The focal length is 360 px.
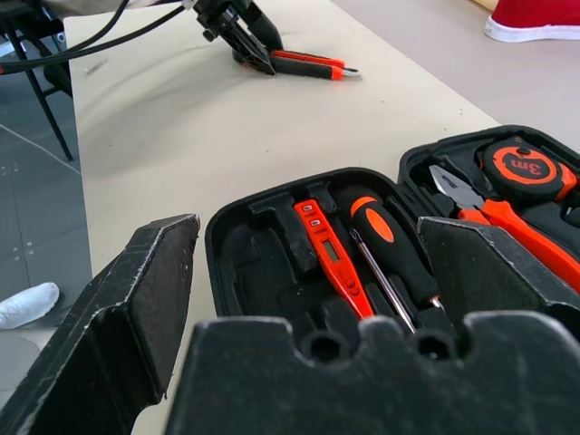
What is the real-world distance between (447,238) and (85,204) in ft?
0.944

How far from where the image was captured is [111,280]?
0.061 meters

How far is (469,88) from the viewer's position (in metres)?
0.389

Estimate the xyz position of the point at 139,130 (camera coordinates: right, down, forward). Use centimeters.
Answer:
(-14.5, -8.2, 35.1)

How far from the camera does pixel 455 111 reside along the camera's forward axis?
1.173ft

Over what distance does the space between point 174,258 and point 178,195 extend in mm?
224

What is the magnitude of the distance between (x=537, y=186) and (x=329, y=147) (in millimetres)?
163

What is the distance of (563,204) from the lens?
25.8cm

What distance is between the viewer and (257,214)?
250 millimetres

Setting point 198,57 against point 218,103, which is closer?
point 218,103

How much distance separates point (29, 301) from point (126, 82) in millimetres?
958

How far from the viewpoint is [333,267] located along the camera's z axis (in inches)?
8.71

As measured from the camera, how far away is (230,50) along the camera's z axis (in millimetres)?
460

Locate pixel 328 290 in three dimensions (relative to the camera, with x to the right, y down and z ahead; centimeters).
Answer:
(2.6, 4.8, 22.7)

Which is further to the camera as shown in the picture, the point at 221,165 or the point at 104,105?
the point at 104,105

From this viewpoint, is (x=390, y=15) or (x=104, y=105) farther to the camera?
(x=390, y=15)

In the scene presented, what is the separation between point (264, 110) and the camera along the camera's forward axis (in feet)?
1.213
